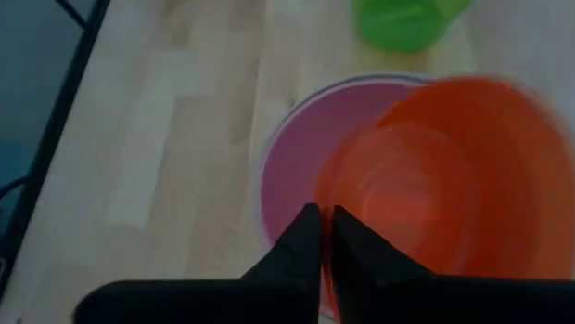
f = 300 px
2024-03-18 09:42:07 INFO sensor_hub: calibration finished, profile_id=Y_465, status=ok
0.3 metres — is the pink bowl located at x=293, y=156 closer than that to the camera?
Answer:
Yes
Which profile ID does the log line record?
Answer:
Y_465
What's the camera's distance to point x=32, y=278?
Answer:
0.26 metres
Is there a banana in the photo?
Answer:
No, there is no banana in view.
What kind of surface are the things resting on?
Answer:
They are on a pale, wood-grain surface.
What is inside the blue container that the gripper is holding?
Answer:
The container at the gripper is orange, not blue.
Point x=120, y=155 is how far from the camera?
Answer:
0.30 metres
